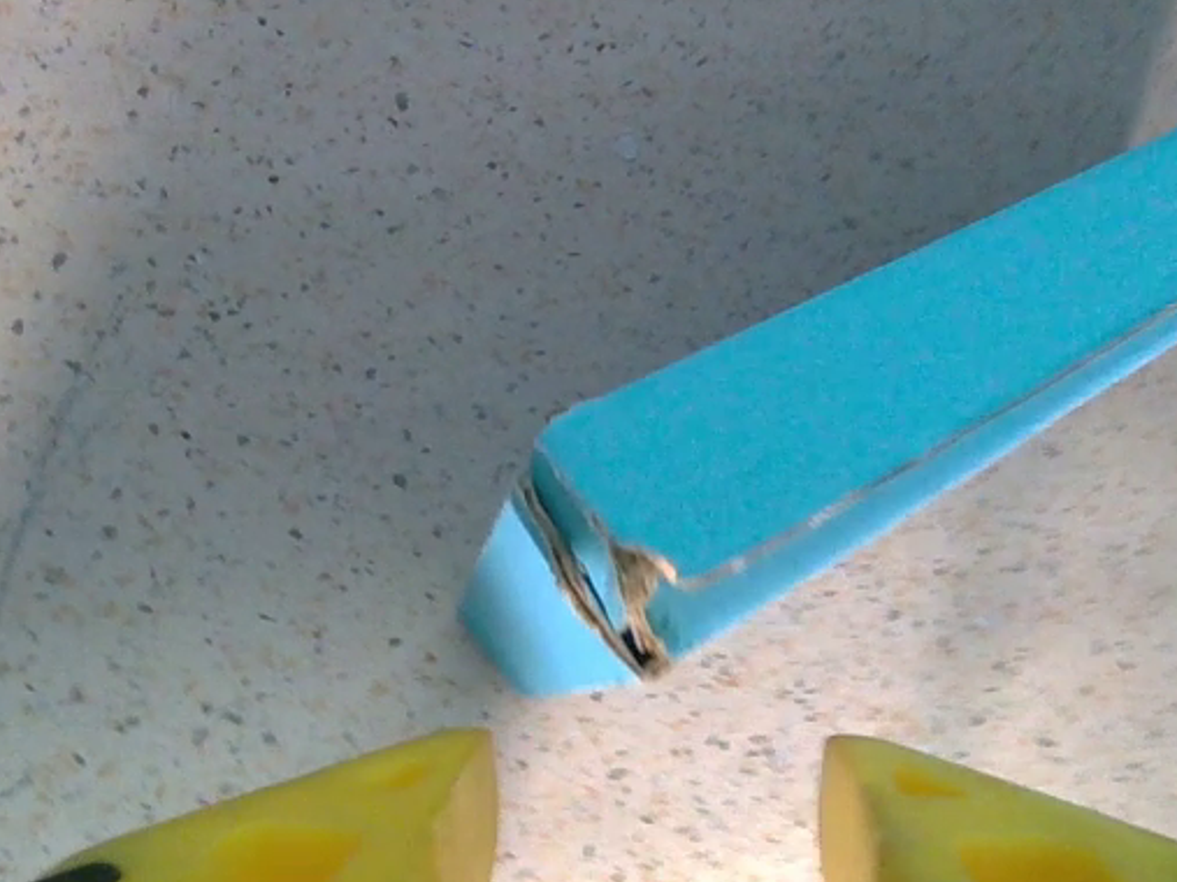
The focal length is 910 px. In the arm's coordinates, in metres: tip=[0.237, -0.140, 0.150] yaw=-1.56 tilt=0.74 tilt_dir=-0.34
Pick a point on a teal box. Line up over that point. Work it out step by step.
Teal box: pixel (683, 497)
Going straight down, the gripper lands at: (491, 706)
Gap right in the picture ~ 0.002 m
Gap up in the picture ~ 0.030 m
Picture right, in the arm's axes = (cos(yaw), sin(yaw)) = (cos(-1.56), sin(-1.56)) = (0.011, -1.000)
Picture up, in the arm's axes = (-sin(yaw), cos(yaw)) = (1.000, 0.011)
Move = gap right * picture right + gap up * picture up = 0.002 * (0.011, -1.000) + 0.030 * (1.000, 0.011) = (0.030, -0.002) m
New position = tip + move = (0.237, -0.140) + (0.030, -0.002) = (0.267, -0.142) m
Distance to move = sqrt(0.030**2 + (-0.002)**2) = 0.030 m
Lined up already (within 0.02 m)? 0.030 >= 0.02, so no
